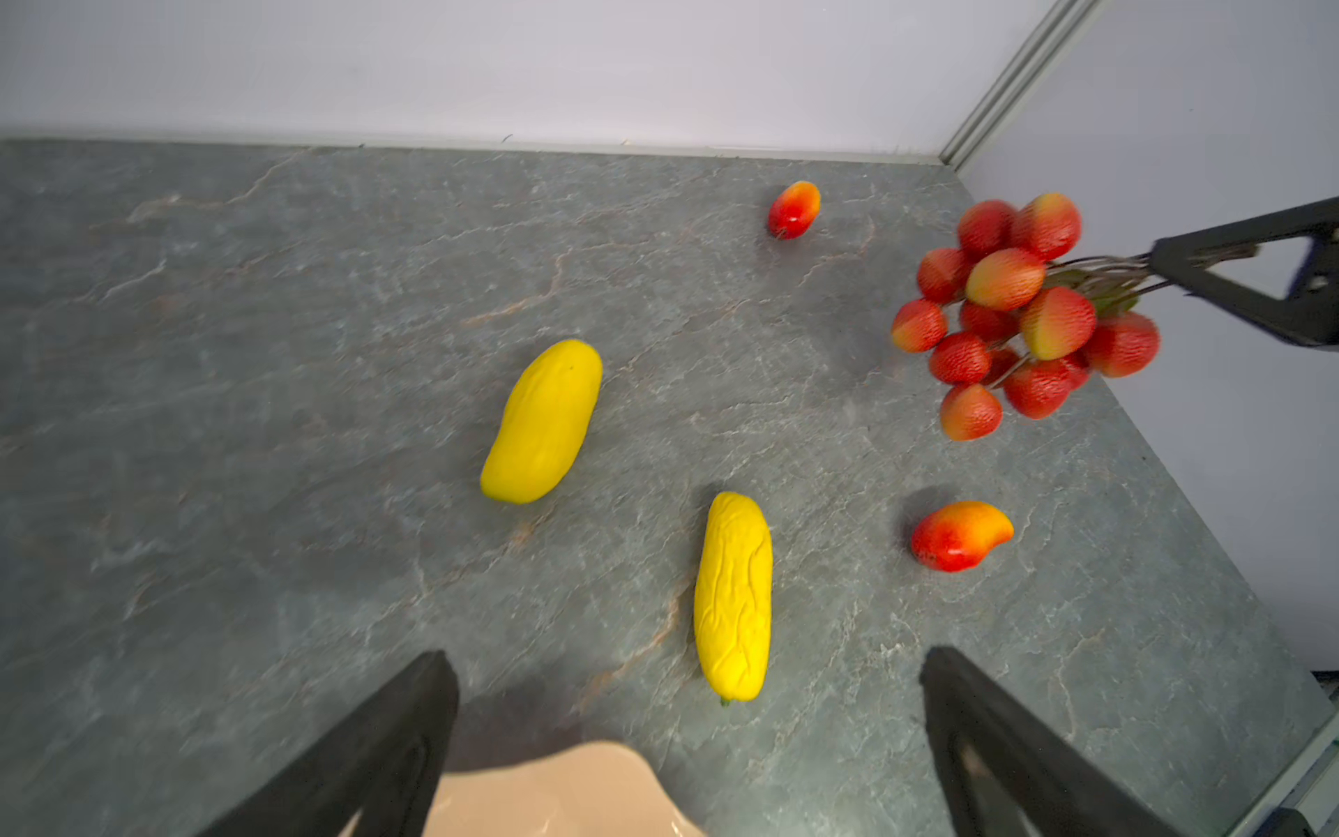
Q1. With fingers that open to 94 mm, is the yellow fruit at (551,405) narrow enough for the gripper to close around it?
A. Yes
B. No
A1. A

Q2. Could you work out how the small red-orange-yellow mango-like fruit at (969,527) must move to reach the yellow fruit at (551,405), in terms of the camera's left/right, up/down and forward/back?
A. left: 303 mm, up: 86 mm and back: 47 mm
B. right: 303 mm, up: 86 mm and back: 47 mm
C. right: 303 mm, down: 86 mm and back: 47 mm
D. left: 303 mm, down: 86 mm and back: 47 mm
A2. A

